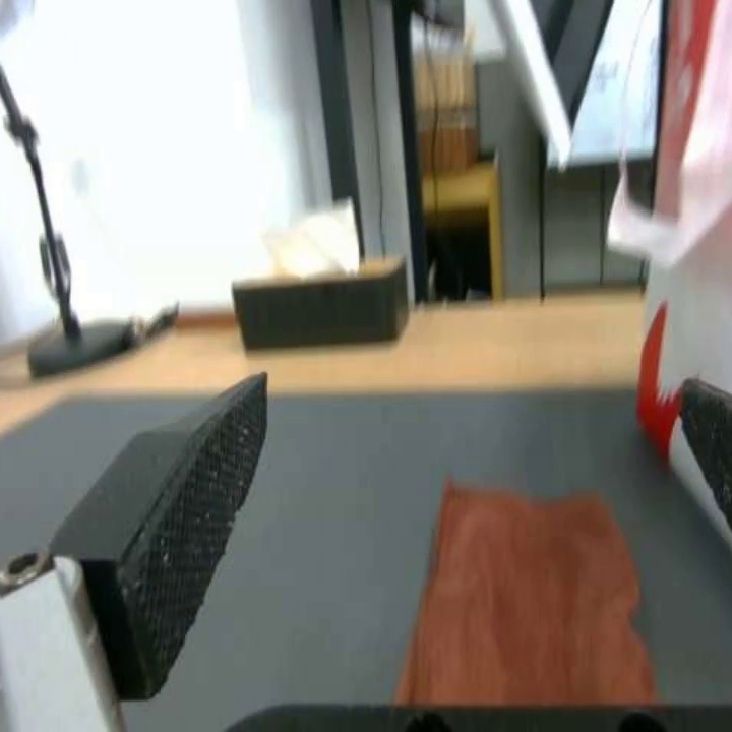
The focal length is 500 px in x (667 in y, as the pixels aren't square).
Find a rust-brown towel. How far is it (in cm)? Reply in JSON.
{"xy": [532, 586], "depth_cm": 27.4}
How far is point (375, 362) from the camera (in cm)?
61.4
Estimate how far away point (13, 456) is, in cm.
50.7
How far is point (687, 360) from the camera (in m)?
0.322
